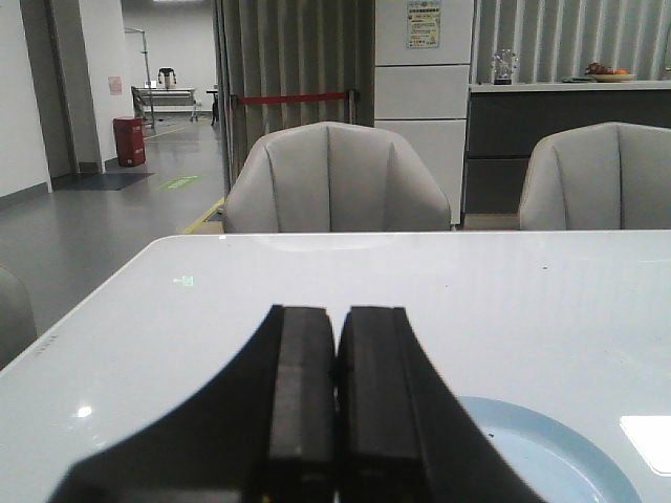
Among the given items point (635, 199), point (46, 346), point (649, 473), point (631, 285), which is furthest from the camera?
point (635, 199)

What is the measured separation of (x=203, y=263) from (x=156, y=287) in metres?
0.10

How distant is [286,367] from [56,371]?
0.51 meters

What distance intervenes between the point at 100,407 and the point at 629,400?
0.46m

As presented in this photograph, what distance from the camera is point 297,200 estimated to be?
3.818 feet

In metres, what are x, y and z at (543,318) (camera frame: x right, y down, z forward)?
(0.237, 0.103, 0.592)

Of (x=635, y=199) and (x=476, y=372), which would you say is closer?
(x=476, y=372)

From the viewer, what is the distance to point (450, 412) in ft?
0.27

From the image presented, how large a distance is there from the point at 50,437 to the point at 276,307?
39.3cm

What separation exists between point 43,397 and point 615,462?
0.47 metres

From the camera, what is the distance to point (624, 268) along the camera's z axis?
738mm

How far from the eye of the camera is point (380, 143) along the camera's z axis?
1185 mm

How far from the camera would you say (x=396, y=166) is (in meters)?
1.16

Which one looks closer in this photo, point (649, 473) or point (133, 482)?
point (133, 482)

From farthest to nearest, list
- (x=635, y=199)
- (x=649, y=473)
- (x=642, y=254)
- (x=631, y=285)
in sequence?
(x=635, y=199) > (x=642, y=254) > (x=631, y=285) > (x=649, y=473)

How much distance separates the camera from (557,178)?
1057 mm

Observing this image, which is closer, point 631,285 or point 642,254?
point 631,285

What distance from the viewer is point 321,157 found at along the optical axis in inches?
46.92

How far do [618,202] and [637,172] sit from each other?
0.238 feet

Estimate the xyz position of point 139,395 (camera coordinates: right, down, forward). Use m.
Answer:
(-0.176, 0.150, 0.465)

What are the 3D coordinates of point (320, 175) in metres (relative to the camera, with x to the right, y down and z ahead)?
(-0.037, -0.122, 1.189)

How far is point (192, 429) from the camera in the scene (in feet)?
0.24

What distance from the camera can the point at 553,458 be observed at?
0.38 metres
